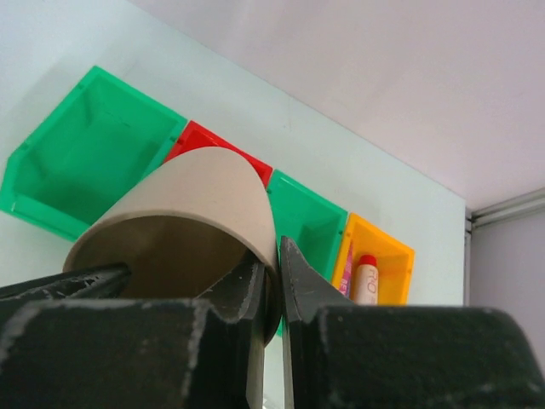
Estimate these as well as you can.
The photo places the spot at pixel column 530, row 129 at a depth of 0.512 m.
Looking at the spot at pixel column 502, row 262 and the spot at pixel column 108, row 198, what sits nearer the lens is the spot at pixel column 108, row 198.
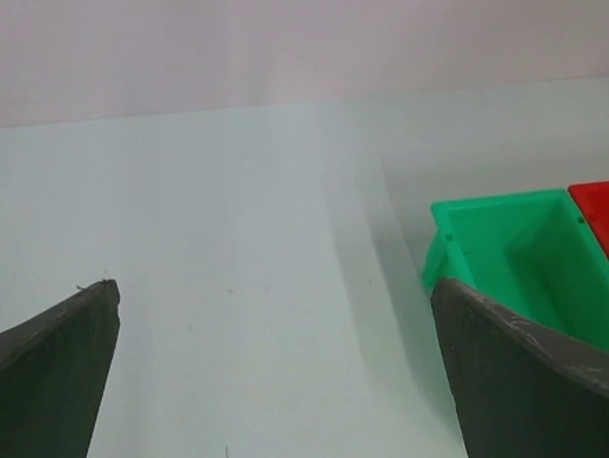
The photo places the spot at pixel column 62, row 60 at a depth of 0.535 m.
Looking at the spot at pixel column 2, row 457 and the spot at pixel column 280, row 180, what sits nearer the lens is the spot at pixel column 2, row 457.
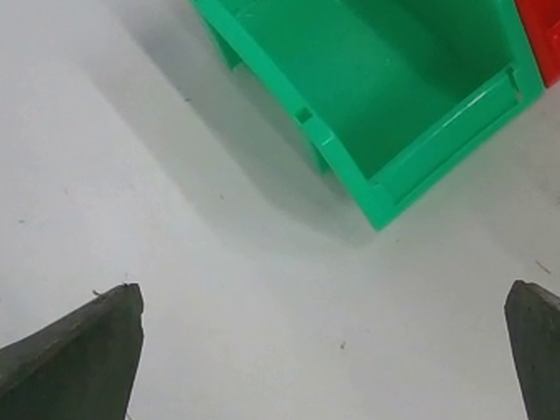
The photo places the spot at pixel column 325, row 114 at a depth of 0.385 m.
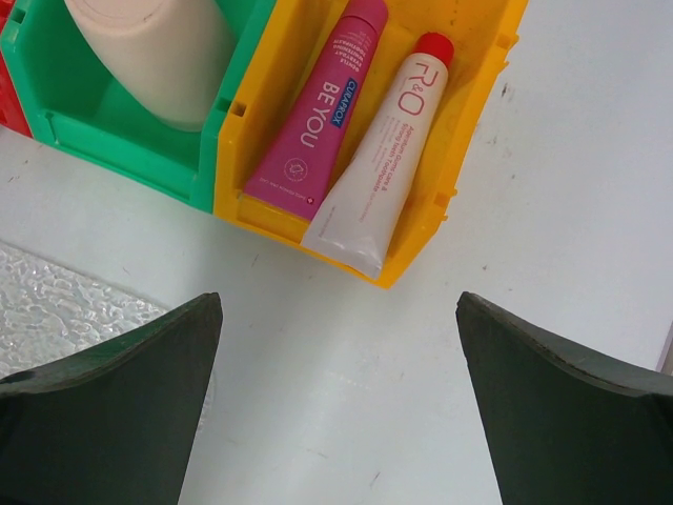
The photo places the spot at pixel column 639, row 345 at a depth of 0.292 m.
